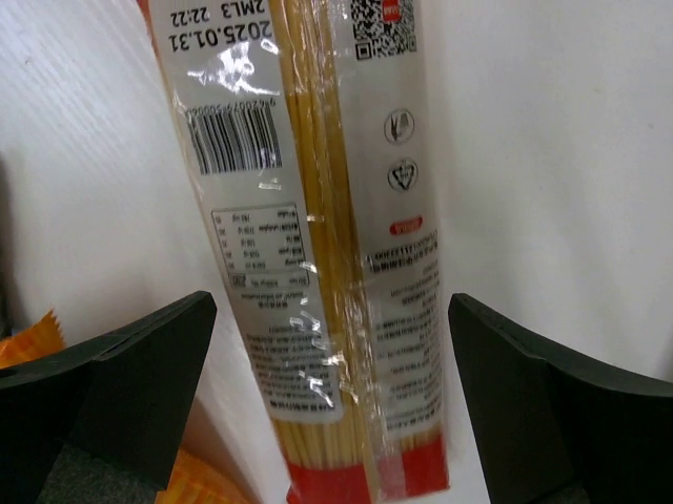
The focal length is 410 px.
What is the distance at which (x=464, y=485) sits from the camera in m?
0.234

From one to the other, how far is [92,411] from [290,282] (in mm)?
69

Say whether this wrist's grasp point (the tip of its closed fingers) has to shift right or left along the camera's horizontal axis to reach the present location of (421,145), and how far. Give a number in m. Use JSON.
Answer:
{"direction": "right", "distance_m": 0.029}

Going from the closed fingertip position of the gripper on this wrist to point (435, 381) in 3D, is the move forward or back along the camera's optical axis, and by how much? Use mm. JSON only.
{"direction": "forward", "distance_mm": 19}

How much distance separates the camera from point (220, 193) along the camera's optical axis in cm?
12.9

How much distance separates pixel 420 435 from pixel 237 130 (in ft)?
0.464

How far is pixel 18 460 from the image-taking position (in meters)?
0.063

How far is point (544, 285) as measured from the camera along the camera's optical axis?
181mm

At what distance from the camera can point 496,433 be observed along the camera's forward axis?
0.342 ft

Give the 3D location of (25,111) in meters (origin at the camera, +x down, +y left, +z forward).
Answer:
(-0.047, 0.109, 0.138)

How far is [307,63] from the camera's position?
0.109 metres

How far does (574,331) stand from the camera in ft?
0.633

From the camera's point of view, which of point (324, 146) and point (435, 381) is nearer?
point (324, 146)

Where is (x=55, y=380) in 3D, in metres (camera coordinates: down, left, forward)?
(0.023, 0.051, 0.071)

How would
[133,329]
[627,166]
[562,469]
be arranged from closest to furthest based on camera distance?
[562,469]
[133,329]
[627,166]

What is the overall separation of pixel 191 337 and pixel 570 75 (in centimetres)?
15.8

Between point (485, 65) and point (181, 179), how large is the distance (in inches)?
4.56

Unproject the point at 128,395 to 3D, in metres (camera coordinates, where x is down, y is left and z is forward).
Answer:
(0.033, 0.049, 0.093)

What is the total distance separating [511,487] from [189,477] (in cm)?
13.9

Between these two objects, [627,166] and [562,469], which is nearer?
[562,469]

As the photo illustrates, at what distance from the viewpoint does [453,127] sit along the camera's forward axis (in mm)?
150

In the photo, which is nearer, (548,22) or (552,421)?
(552,421)

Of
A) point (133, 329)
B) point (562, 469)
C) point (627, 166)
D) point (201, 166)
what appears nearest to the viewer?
point (562, 469)

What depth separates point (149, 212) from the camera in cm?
15.6

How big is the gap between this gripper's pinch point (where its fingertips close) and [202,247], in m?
0.056

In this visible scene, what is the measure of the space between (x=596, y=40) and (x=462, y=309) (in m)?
0.105

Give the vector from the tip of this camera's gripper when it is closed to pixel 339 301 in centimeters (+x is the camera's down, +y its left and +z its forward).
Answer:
(-0.1, -0.4, -0.9)
